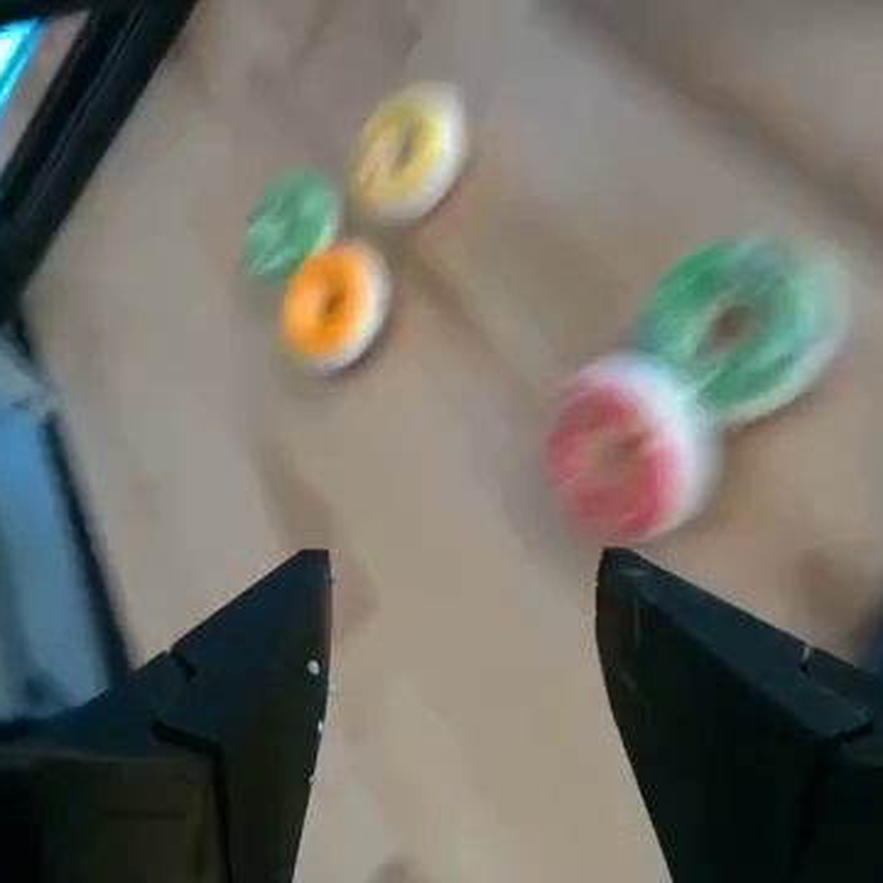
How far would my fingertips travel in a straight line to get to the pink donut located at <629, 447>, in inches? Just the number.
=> 4.4
